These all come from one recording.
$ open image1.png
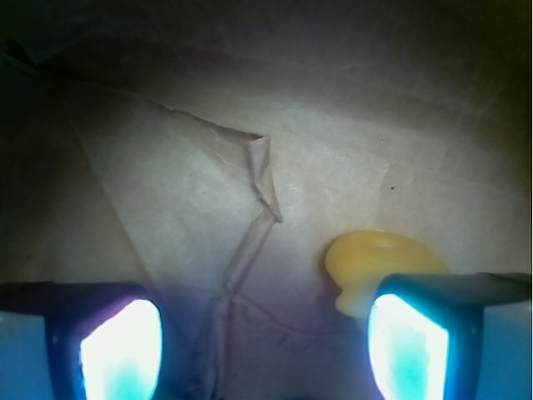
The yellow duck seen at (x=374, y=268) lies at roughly 8.8 cm from the camera.
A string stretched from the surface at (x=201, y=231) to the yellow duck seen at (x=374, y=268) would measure 5.8 cm.
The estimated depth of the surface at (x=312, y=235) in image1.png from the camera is 9.1 cm.
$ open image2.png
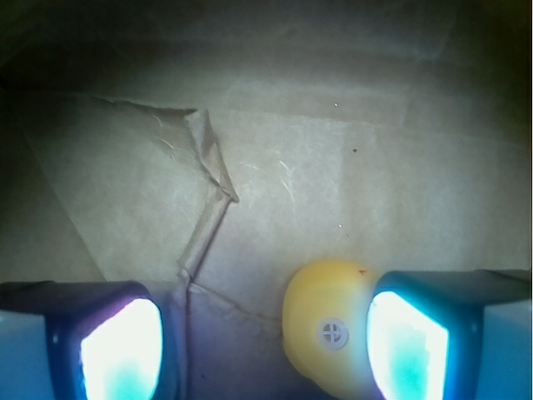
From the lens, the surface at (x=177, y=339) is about 8.1 cm away.
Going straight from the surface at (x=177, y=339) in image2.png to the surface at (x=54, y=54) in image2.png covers 10.3 cm.
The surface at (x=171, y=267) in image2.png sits 8.4 cm from the camera.
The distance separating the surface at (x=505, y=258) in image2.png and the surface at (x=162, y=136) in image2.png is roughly 11.4 cm.
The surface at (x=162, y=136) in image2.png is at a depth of 9.0 cm.
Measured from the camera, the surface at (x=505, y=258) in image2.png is 7.6 cm away.
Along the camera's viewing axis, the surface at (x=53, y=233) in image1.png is 9.2 cm out.
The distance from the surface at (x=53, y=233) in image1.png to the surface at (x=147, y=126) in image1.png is 5.0 cm.
